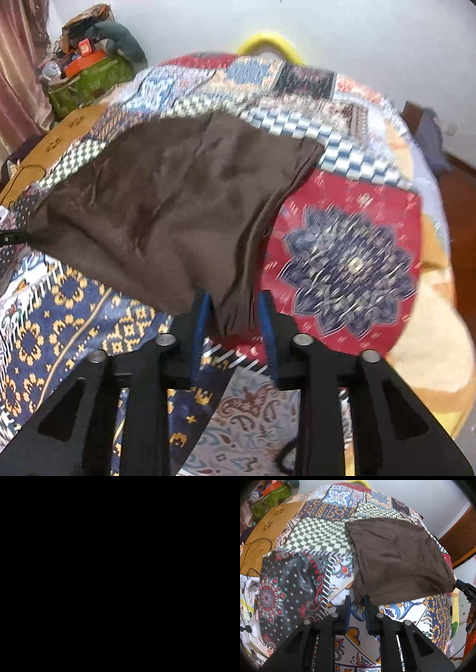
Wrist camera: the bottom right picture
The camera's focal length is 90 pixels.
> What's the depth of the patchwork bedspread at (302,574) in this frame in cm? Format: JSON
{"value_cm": 15.9}
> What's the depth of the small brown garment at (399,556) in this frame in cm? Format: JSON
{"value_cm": 17.4}
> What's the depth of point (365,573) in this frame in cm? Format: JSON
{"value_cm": 15.6}
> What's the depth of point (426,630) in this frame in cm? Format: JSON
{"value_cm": 10.7}
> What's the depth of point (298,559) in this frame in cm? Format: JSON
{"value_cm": 16.3}
